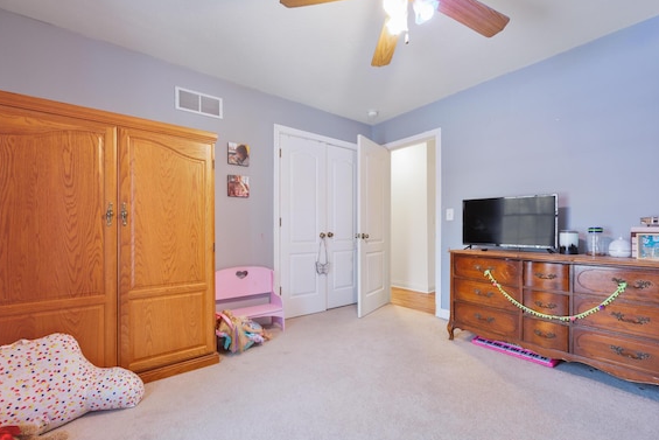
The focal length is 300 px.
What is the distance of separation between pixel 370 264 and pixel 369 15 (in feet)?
8.02

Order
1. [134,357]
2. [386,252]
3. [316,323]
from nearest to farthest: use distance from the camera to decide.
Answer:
[134,357]
[316,323]
[386,252]

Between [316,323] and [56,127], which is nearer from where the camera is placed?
[56,127]

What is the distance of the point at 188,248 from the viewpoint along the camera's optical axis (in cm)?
219

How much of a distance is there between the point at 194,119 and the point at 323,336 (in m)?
2.35

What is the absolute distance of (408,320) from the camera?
3.26 meters

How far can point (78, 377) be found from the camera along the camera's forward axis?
1648 millimetres

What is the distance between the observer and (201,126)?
293 centimetres

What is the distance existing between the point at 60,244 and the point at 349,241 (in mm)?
2813

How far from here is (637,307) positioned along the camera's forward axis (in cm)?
174

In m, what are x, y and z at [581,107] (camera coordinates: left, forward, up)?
(-2.02, 2.38, 0.89)

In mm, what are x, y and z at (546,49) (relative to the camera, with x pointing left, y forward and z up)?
(-1776, 2436, 1389)

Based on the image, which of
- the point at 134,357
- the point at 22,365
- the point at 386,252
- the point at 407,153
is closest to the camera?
the point at 22,365

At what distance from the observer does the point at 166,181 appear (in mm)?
2113

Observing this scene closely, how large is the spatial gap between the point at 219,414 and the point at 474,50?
3104mm

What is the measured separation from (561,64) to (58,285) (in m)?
3.91

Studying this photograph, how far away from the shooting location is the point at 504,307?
2321 mm

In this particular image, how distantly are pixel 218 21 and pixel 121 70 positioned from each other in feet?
3.31

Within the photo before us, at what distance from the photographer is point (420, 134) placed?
141 inches

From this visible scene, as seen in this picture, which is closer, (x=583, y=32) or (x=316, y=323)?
(x=583, y=32)

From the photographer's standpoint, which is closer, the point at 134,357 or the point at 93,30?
the point at 134,357

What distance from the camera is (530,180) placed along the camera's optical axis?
2.67 meters

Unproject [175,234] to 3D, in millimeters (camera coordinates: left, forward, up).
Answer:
(1059, 2141, -98)
